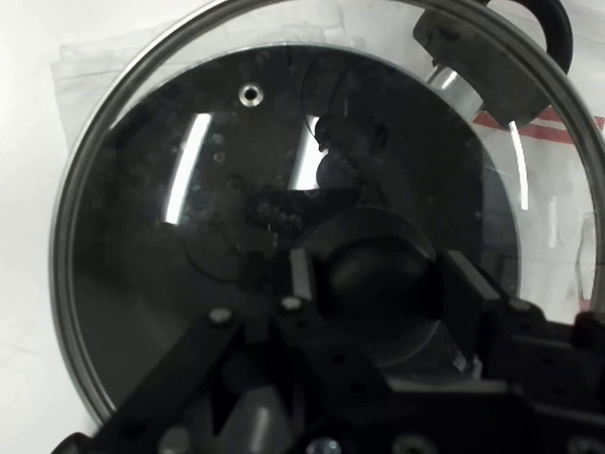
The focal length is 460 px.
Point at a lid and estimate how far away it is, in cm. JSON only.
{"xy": [283, 137], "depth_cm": 21.0}
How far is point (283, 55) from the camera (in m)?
0.208
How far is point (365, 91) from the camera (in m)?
0.213
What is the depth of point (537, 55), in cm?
21.0
